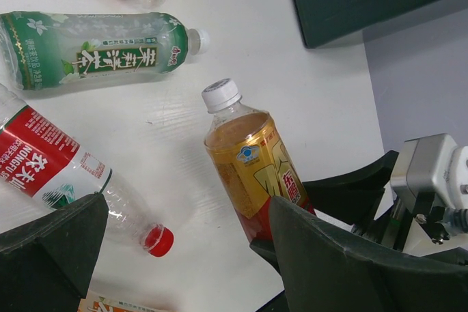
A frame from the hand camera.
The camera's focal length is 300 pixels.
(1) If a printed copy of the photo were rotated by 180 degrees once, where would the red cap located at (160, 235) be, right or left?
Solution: right
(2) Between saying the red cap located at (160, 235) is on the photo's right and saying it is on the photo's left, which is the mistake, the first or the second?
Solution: the first
